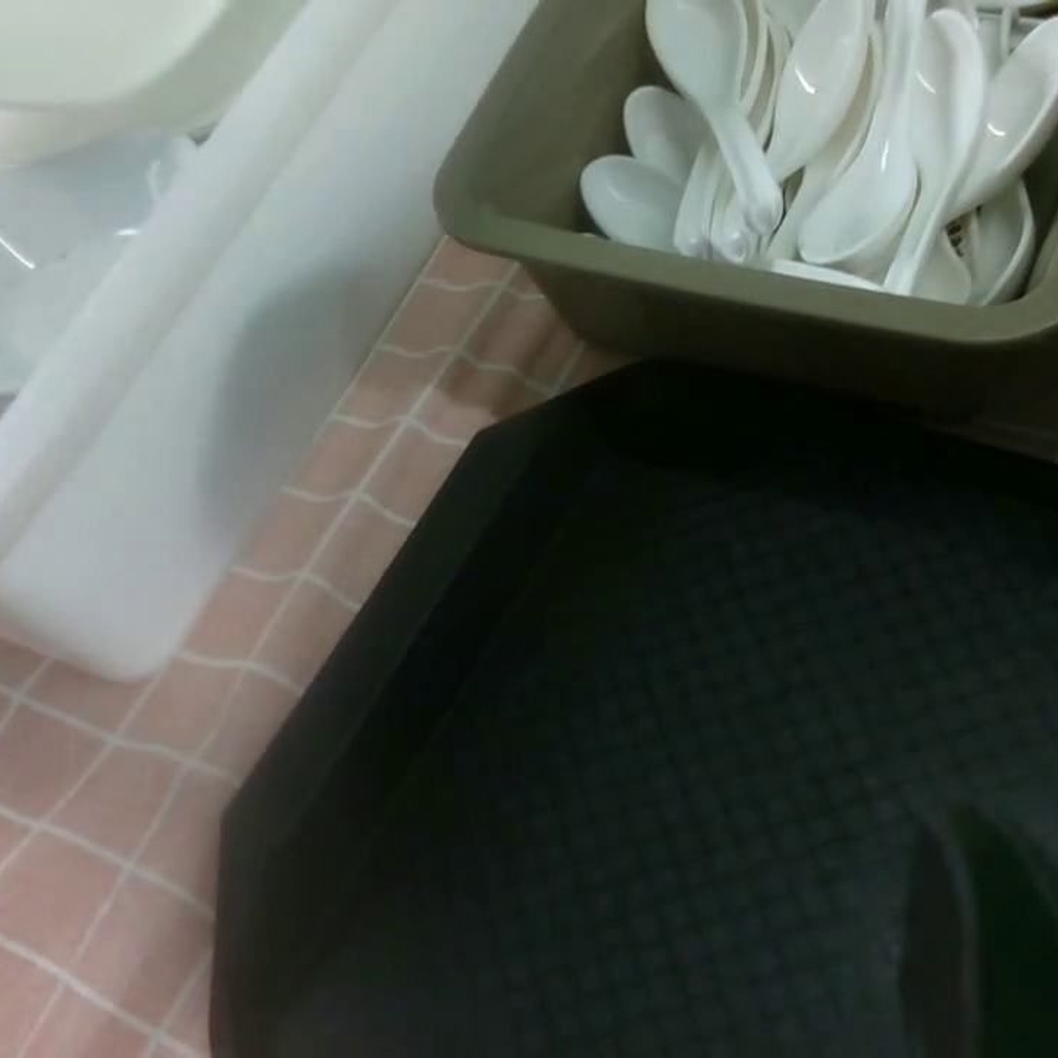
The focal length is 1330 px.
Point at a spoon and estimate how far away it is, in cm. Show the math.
Pixel: (629, 193)
Opposite edges: (581, 191), (677, 210)
Size in pixels = sqrt((677 - 581)^2 + (210 - 191)^2) = 98 px
Actual size ≈ 3.9 cm
Depth = focal length * actual size / size in pixels = 1330 * 3.9 / 98 = 52.9 cm
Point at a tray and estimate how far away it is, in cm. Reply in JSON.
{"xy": [760, 622], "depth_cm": 46.3}
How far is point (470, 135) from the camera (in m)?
0.486
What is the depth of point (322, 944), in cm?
43.4
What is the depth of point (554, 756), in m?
0.453
